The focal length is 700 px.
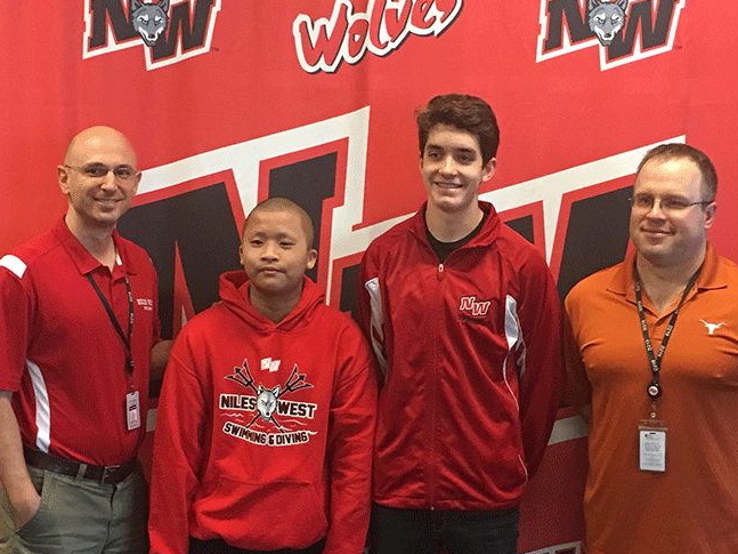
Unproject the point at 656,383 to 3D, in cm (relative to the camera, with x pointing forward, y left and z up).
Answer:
(181, -75, -28)

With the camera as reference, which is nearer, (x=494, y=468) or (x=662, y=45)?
(x=494, y=468)

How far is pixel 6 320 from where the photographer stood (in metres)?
1.83

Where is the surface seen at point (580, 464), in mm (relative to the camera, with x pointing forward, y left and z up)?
(2317, -708, -628)

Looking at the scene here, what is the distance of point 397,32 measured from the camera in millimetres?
2353

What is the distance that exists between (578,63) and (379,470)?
4.83ft

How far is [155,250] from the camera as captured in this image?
2.40 metres

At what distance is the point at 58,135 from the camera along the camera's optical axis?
237 centimetres

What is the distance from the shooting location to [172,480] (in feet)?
6.17

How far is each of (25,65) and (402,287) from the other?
1506 mm

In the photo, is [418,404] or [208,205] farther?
[208,205]

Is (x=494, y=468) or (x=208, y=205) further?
(x=208, y=205)

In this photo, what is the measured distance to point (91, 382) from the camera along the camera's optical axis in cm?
191

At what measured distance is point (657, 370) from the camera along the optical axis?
1806 millimetres

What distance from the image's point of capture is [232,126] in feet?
7.83

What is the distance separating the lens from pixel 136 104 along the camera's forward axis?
240 cm

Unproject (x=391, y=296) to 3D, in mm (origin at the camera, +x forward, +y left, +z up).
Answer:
(2023, -66, -57)

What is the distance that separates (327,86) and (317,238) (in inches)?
20.3

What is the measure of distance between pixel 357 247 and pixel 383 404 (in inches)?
23.6

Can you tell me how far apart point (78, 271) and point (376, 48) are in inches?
47.1

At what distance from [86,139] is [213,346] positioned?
0.69 metres
